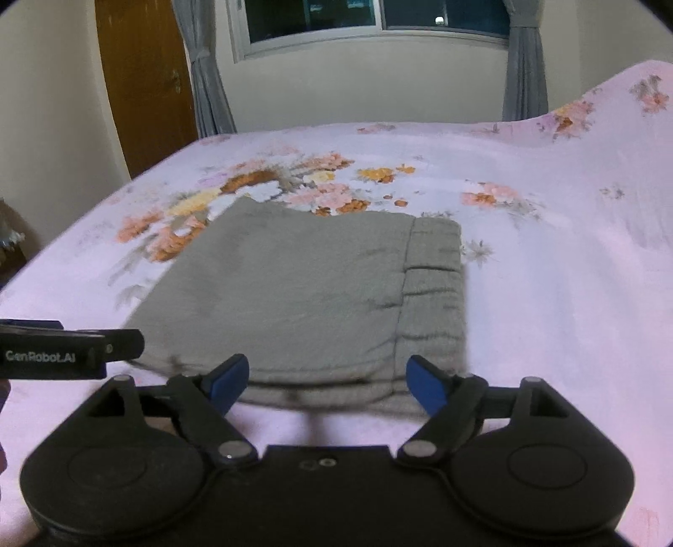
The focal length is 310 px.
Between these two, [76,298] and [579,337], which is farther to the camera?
[76,298]

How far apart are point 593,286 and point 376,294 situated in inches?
10.90

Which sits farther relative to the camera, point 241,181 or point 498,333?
point 241,181

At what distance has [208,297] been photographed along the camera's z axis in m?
0.280

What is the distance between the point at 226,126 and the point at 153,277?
5.681ft

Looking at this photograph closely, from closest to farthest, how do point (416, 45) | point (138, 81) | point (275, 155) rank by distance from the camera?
point (275, 155)
point (416, 45)
point (138, 81)

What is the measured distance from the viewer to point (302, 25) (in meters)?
1.399

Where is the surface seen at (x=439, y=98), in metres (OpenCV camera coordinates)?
(0.623, -1.081, 1.480)

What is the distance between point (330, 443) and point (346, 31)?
197.3cm

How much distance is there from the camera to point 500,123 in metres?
0.853

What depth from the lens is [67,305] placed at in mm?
373

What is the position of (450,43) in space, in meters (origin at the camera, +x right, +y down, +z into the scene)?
(0.681, -1.383, 1.273)

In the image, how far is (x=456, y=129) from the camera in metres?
0.868

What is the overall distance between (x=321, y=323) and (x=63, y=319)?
0.416 meters

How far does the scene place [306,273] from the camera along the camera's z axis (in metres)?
0.281

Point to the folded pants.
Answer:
(311, 295)

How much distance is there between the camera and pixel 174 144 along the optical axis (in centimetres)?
192.1

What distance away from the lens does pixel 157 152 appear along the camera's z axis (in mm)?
1990
